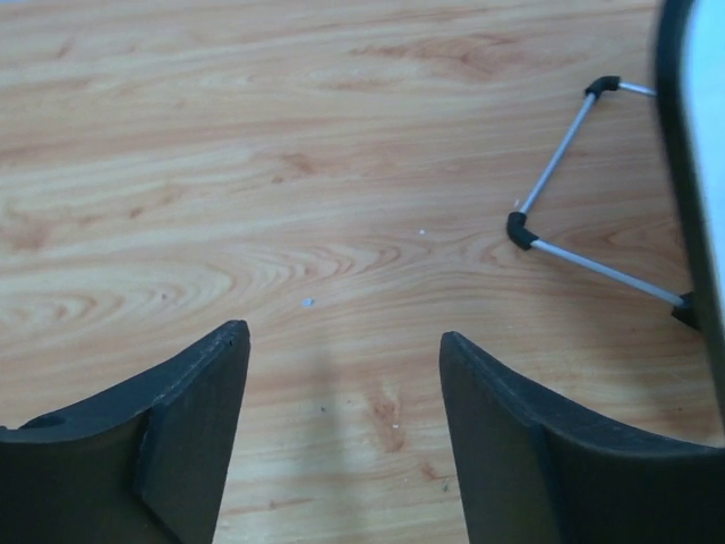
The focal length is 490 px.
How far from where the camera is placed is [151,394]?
86mm

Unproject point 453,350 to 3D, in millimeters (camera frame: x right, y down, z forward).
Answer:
(24, 21, 130)

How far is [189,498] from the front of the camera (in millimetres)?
95

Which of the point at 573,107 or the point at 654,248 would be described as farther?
the point at 573,107

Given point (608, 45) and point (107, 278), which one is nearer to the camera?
point (107, 278)

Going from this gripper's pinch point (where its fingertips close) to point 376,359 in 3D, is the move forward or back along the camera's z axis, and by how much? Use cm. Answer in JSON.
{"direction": "forward", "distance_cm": 11.4}

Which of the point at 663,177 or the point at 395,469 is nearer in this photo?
the point at 395,469

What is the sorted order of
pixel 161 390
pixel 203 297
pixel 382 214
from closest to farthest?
pixel 161 390 → pixel 203 297 → pixel 382 214

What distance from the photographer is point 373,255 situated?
0.970 feet

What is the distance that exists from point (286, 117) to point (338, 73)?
5.9cm

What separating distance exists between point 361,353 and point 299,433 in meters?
0.053

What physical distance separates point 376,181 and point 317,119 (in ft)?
0.238

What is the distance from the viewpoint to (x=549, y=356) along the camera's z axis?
0.261 m

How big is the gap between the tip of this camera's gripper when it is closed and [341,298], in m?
0.133

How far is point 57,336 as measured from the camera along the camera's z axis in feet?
0.900

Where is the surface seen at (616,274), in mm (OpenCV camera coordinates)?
(139, 2, 271)

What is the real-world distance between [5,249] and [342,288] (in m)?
0.221

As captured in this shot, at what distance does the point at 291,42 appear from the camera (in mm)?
398

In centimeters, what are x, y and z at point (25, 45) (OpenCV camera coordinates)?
(-29.0, -19.4, 40.7)

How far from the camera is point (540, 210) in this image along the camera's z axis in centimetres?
30.8

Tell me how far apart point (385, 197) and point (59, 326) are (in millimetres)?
211

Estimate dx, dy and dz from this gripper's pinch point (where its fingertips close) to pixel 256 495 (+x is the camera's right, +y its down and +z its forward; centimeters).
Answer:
(-4.5, 8.7, 8.2)

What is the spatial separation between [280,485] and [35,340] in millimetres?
167

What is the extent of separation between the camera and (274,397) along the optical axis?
254 millimetres

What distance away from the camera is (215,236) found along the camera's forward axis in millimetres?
305

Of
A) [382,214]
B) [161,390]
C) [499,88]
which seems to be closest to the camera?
[161,390]

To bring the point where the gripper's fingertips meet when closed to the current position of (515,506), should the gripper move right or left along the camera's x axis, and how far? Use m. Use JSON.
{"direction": "right", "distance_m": 0.032}
